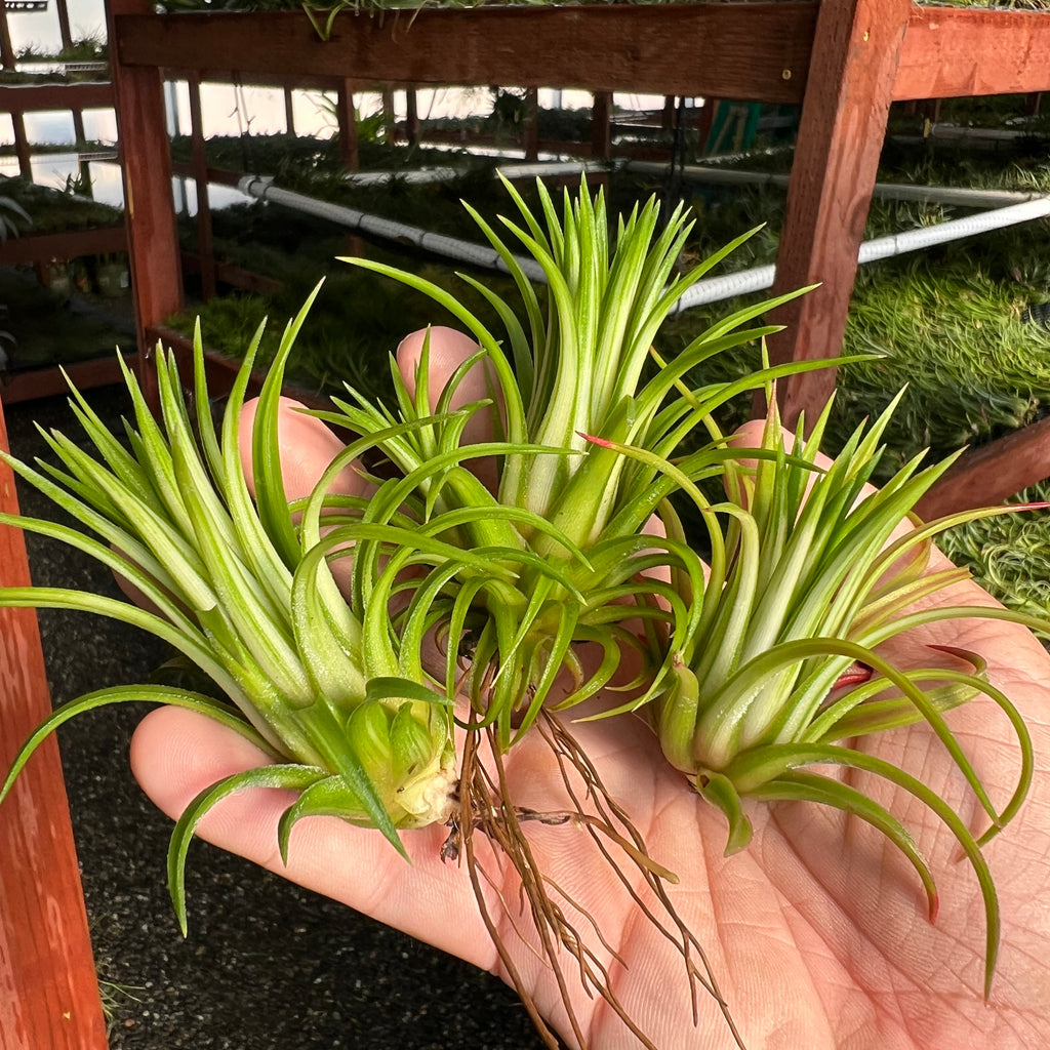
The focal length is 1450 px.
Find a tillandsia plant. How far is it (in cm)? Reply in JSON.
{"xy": [551, 453], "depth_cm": 22.9}
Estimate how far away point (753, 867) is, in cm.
24.8
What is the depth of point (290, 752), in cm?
21.8
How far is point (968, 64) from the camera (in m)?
0.297
